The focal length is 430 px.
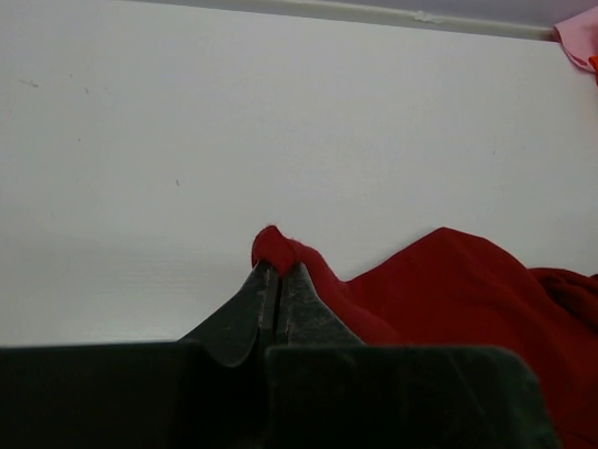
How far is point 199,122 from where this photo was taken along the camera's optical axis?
45.7cm

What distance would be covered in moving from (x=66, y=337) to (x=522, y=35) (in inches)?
27.00

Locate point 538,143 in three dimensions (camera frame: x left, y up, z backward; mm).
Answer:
(-296, 100, -525)

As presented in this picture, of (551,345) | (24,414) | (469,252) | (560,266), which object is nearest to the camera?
(24,414)

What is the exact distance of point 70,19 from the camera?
484mm

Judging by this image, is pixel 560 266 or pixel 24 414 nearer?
pixel 24 414

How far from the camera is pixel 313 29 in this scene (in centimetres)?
54.0

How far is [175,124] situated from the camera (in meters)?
0.451

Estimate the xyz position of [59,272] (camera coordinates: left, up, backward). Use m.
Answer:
(0.208, -0.042, -0.374)

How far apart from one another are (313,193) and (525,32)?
43.6cm

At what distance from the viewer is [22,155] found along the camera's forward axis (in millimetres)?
411

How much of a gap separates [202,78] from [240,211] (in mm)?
169

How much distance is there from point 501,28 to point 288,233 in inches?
18.14

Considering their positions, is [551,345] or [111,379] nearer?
[111,379]

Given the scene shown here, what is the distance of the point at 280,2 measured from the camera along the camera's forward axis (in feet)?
1.824

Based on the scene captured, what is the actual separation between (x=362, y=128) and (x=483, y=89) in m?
0.185

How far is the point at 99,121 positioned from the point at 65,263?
152 millimetres

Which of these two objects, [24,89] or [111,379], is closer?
[111,379]

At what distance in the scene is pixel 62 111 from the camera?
1.431 feet

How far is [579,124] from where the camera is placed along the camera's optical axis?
1.805 ft

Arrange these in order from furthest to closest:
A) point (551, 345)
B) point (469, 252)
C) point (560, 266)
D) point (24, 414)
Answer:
1. point (560, 266)
2. point (469, 252)
3. point (551, 345)
4. point (24, 414)

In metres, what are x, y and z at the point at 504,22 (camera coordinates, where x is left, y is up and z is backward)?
(-0.298, 0.293, -0.614)

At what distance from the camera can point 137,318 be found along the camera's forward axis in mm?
370
